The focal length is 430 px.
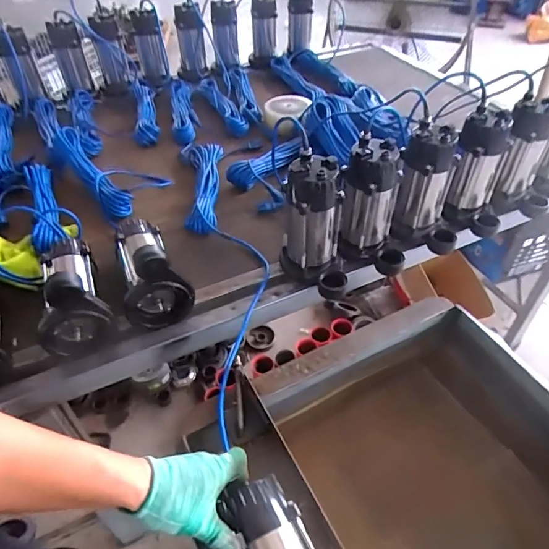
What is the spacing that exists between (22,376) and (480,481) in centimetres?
81.3

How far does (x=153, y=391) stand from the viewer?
151.8 cm

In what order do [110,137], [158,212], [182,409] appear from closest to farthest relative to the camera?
[158,212]
[110,137]
[182,409]

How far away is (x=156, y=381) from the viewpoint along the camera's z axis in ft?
4.97

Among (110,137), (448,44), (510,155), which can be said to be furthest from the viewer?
(448,44)

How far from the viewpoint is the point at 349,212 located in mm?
840

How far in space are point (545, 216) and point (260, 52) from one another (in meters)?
1.22

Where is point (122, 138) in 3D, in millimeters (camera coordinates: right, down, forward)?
(-439, -394, 1242)

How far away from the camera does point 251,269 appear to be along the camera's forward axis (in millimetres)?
911

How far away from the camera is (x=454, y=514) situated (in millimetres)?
758

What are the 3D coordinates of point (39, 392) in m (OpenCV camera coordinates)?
(-0.389, 0.196, 0.709)

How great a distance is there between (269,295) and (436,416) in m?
0.40

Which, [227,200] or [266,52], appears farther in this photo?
[266,52]

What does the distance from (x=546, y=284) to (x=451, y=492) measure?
0.97 metres

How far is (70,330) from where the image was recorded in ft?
2.34

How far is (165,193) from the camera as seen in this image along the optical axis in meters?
1.05

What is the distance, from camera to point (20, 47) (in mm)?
1240

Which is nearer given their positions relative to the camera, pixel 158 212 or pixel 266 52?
pixel 158 212

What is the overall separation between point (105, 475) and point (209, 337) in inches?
15.60

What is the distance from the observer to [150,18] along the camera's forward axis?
54.65 inches

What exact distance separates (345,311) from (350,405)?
0.80m

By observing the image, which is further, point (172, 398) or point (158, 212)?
point (172, 398)

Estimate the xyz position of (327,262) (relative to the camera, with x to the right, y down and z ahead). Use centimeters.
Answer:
(10.4, -2.4, 84.3)
